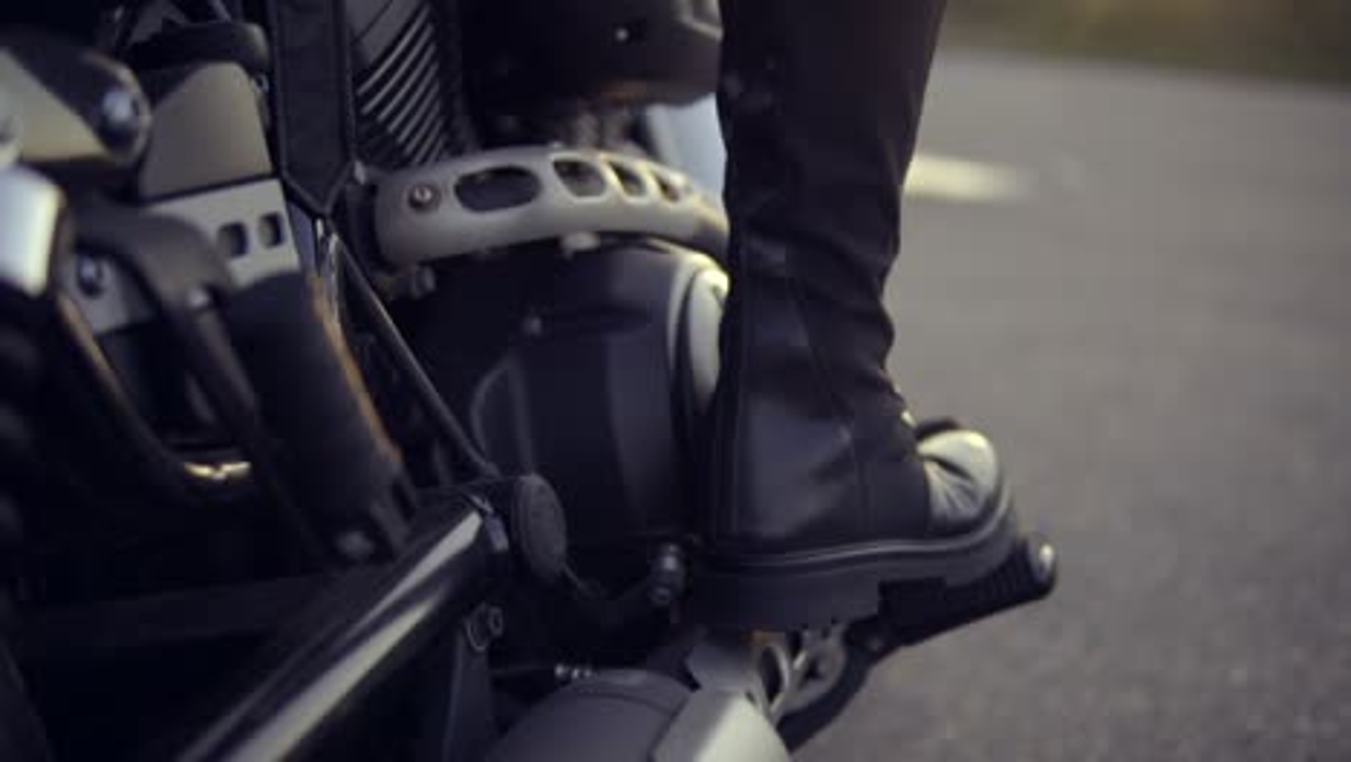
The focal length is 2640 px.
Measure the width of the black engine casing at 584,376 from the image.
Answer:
0.6 feet.
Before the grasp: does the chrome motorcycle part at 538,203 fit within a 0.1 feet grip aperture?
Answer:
No.
